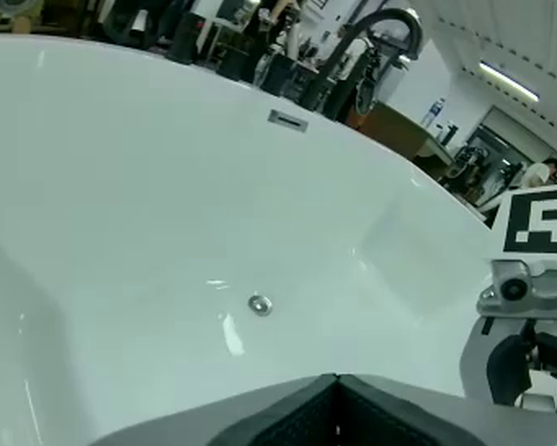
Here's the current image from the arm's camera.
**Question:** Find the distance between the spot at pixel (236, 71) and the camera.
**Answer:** approximately 44.3 centimetres

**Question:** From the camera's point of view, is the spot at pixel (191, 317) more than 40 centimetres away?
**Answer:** yes

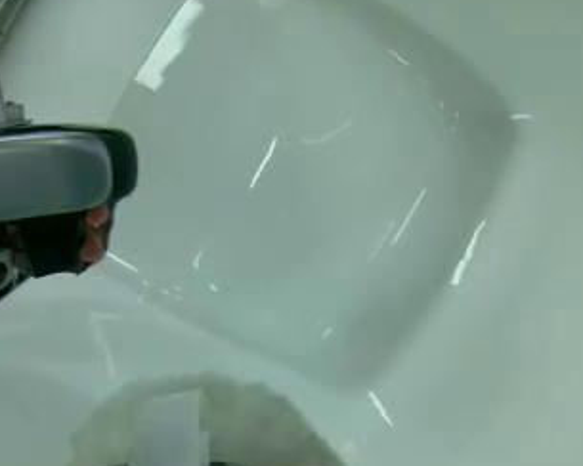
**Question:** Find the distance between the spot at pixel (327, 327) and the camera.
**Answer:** approximately 37.8 centimetres

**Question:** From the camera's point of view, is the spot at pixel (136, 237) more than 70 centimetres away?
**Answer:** no

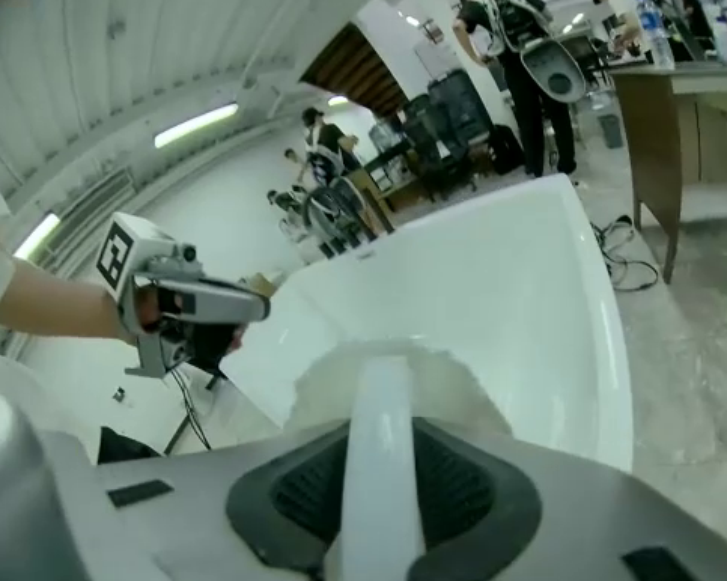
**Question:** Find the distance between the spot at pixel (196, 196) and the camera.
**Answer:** approximately 310.8 centimetres

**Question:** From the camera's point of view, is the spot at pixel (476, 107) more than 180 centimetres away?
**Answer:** yes

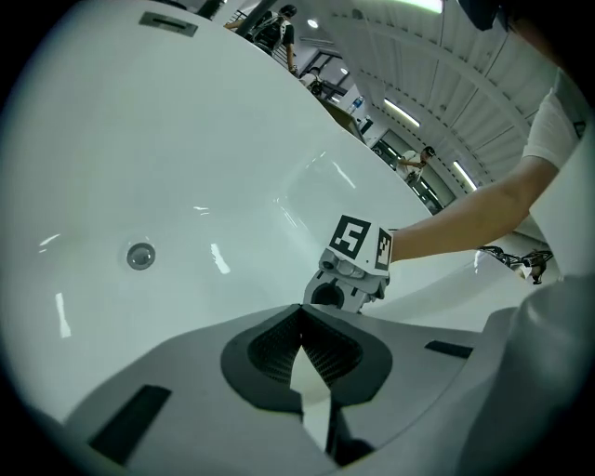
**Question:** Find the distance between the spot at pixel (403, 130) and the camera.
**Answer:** approximately 374.2 centimetres

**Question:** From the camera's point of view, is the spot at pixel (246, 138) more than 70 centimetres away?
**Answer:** no

